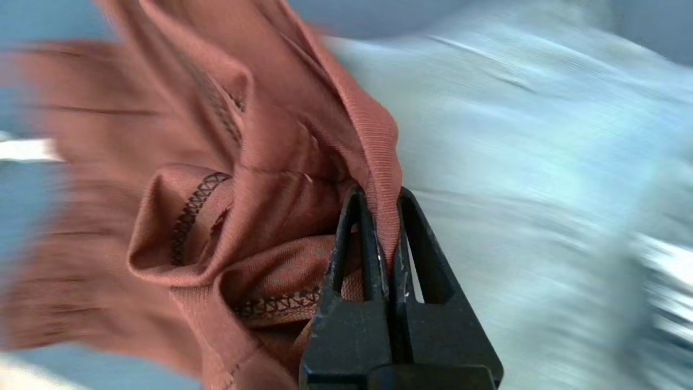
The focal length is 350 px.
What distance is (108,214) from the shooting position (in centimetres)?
23.2

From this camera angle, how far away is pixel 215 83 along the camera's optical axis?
223mm

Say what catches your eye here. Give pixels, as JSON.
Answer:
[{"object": "shorts", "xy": [260, 163]}]

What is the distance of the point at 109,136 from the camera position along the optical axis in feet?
0.755

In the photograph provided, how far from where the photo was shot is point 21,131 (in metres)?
0.237

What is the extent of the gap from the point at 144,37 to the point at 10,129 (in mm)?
116

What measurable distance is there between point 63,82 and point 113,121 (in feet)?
0.147

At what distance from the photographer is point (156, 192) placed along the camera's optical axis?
20.0cm

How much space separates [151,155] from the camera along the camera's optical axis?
231mm

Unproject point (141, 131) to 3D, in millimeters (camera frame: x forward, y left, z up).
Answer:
(231, 140, 43)

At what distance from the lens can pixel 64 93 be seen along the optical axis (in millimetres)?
232

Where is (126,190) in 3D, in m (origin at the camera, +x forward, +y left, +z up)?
(0.232, 0.150, 0.003)

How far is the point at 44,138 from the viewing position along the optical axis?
235mm

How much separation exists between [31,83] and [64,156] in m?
0.055

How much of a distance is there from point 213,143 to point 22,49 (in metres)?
0.152
